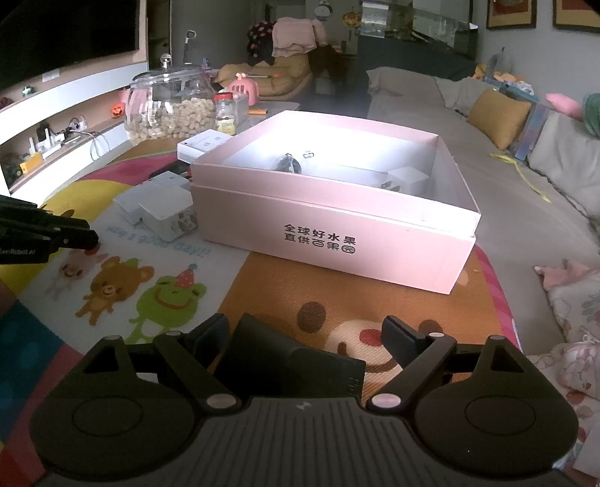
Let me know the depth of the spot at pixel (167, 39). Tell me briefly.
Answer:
The spot at pixel (167, 39) is at a depth of 2.087 m.
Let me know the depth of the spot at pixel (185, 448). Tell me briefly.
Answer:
The spot at pixel (185, 448) is at a depth of 0.039 m.
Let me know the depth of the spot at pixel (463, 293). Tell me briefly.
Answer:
The spot at pixel (463, 293) is at a depth of 0.190 m.
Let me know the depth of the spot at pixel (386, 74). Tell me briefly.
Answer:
The spot at pixel (386, 74) is at a depth of 1.679 m.
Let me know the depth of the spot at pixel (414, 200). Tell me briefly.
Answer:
The spot at pixel (414, 200) is at a depth of 0.155 m.
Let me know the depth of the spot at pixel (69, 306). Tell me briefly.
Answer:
The spot at pixel (69, 306) is at a depth of 0.157 m.
